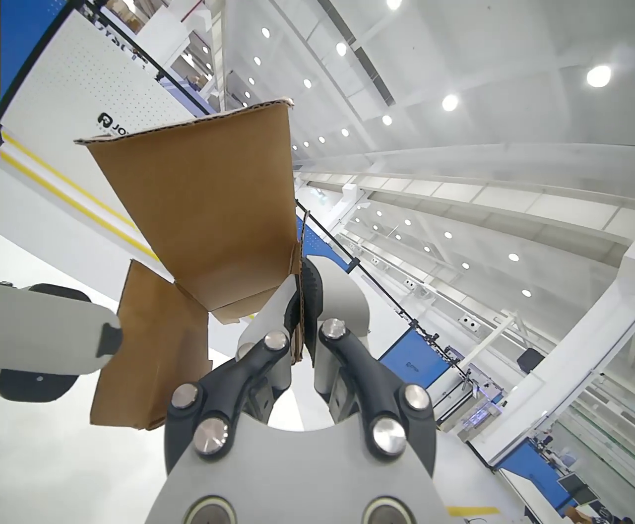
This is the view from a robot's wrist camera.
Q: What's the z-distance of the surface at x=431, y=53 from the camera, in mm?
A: Around 3389 millimetres.
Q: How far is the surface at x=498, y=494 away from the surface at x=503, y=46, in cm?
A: Around 576.8 centimetres.
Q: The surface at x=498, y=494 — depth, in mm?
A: Around 2823 millimetres.
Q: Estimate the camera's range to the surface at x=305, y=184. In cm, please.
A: Around 792.0 centimetres.
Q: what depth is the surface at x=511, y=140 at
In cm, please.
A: Around 369.9 centimetres.
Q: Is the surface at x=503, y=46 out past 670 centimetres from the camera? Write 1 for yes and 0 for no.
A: 0
